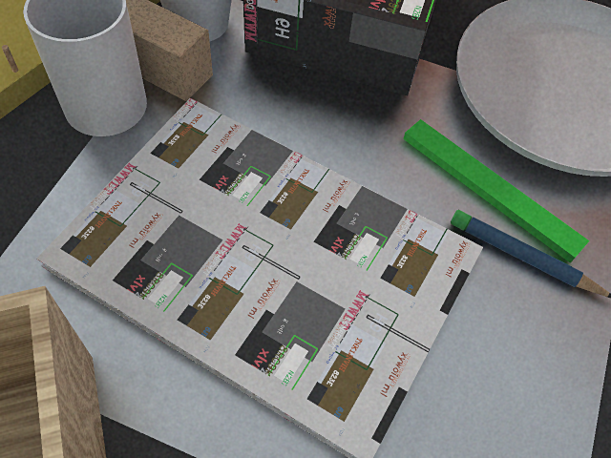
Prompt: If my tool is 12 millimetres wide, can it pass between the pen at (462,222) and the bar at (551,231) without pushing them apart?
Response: No.

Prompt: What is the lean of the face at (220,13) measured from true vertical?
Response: 9°.

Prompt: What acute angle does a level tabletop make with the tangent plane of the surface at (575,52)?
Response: 0°.

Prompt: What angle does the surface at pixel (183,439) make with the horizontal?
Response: 0°.

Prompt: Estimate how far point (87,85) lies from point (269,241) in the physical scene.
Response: 152 millimetres.

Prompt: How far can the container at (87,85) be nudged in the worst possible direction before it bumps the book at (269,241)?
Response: 23 millimetres.

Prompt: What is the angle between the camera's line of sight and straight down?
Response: 31°.

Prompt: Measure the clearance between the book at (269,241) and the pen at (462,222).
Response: 8 millimetres.

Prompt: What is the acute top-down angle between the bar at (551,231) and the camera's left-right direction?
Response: 44°.

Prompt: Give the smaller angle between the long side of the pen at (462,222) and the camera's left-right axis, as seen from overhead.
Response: 31°.

